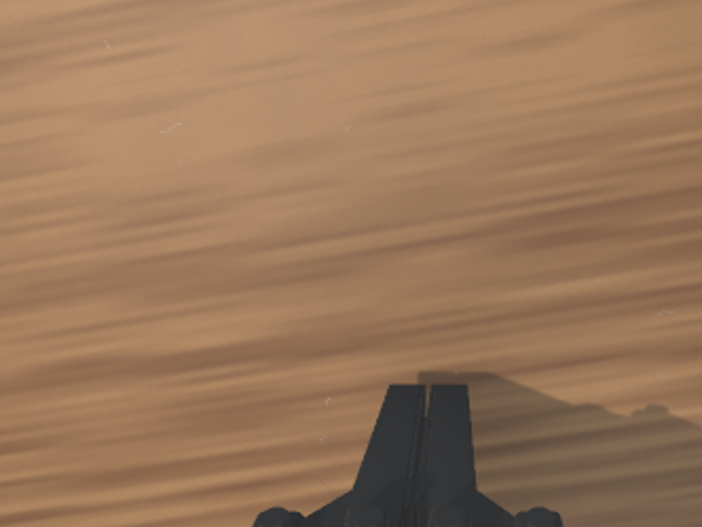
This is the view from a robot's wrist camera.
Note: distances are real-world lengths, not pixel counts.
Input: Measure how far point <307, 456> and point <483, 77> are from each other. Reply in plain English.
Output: That's roughly 0.11 m.
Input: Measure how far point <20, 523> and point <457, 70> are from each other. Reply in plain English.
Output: That's roughly 0.17 m.
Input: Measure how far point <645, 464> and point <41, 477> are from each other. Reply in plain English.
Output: That's roughly 0.16 m.
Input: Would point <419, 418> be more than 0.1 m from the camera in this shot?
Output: Yes
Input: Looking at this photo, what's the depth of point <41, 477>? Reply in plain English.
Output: Looks like 0.20 m.
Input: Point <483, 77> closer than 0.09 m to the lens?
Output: No
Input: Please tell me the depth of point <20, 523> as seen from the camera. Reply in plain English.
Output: That's 0.20 m.
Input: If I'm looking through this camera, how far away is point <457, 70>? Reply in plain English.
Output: Roughly 0.13 m.
